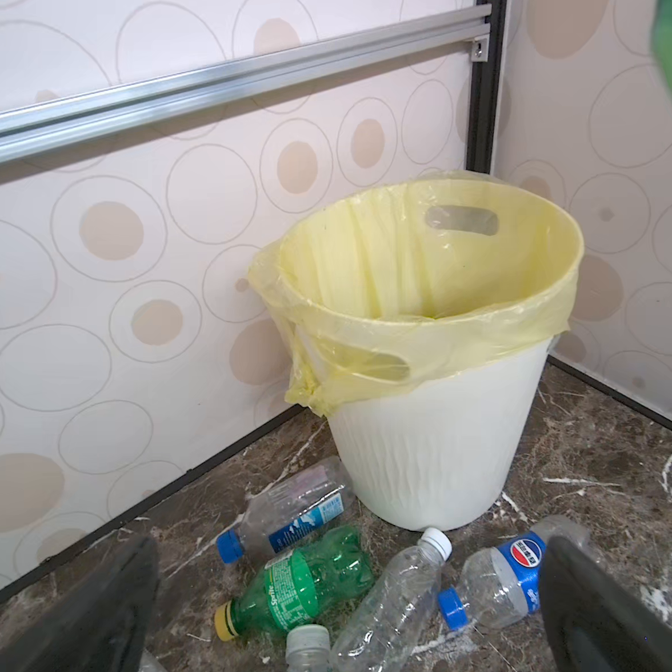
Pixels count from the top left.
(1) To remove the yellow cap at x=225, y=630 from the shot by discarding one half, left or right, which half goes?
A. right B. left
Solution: B.
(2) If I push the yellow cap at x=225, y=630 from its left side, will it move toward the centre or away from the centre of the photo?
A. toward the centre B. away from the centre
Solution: A.
